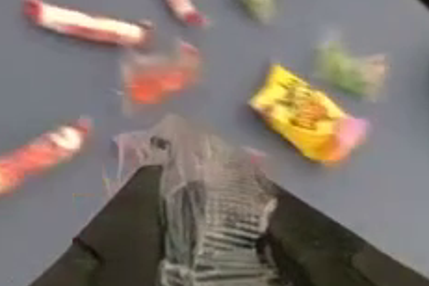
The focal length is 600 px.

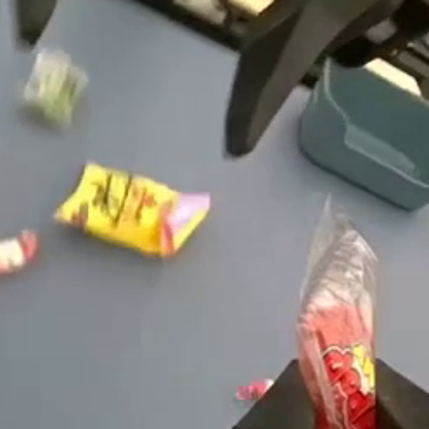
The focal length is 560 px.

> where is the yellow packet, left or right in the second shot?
left
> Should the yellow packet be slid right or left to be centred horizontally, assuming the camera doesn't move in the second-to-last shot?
left
